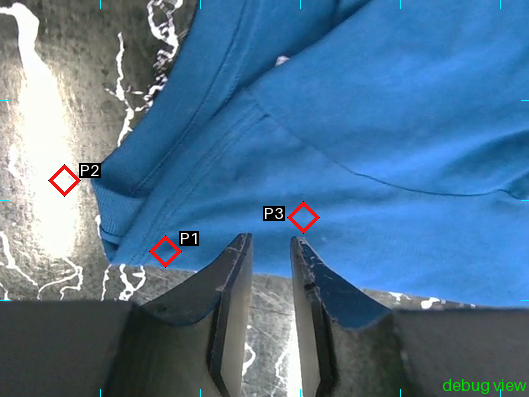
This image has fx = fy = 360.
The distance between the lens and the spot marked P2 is 15.6 cm.
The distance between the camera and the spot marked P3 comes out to 19.1 cm.
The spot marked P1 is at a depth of 17.8 cm.
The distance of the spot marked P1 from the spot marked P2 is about 5.5 cm.
